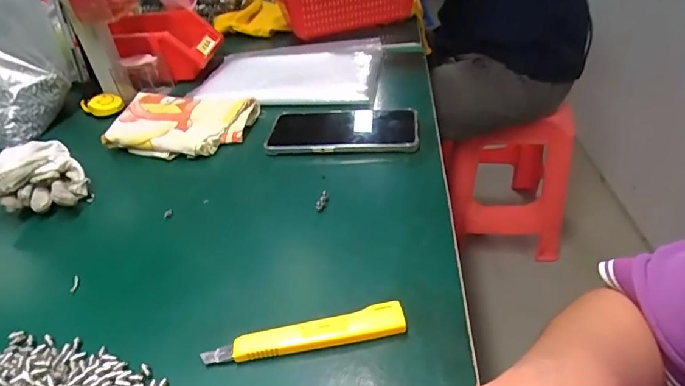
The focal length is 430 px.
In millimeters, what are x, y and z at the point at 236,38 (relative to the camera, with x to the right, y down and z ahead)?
(-206, -301, 841)

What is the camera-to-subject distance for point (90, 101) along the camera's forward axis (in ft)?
1.961

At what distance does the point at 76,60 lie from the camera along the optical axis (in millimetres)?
608

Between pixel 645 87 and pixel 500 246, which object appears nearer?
pixel 645 87

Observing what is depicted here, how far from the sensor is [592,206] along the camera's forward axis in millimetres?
1280

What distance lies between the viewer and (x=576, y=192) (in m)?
1.240

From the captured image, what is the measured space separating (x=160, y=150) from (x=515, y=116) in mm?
857

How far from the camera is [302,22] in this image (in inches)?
29.88

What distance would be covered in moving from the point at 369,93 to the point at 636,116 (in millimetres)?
922

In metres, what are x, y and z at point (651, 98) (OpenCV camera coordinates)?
(0.780, -0.237, 1.093)

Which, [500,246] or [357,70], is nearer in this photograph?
[357,70]

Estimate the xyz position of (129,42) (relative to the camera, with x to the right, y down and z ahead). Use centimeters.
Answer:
(-31.2, -22.1, 63.4)

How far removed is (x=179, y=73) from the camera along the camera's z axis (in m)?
0.656

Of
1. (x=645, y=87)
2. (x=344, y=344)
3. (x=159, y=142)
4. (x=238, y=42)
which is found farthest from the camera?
(x=645, y=87)

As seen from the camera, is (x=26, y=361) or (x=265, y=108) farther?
(x=265, y=108)

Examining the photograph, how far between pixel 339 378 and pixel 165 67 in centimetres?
55.1

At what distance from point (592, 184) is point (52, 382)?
53.20 inches

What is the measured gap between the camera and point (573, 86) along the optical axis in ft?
3.324

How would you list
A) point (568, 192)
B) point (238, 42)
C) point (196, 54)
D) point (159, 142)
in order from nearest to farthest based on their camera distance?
point (159, 142) → point (196, 54) → point (238, 42) → point (568, 192)

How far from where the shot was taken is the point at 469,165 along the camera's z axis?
3.666ft

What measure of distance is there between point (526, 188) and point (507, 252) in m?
0.383

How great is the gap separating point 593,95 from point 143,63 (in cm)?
98.7

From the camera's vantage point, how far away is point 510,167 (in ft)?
4.989
